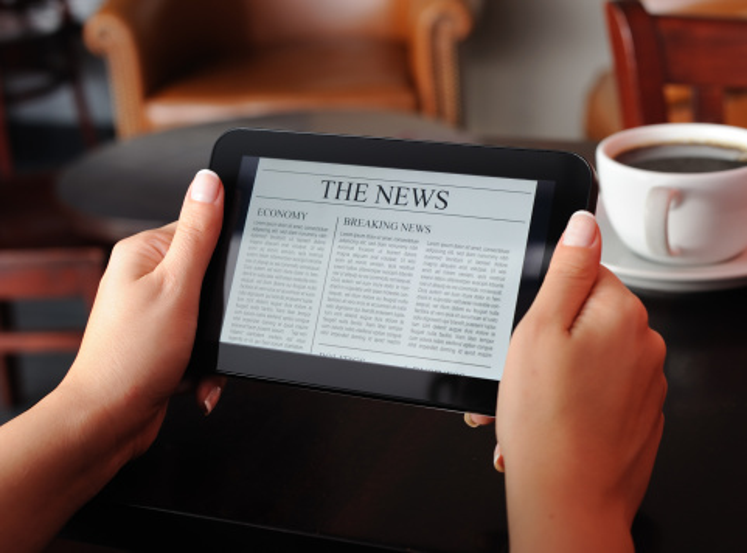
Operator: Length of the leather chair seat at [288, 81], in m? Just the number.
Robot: 0.5
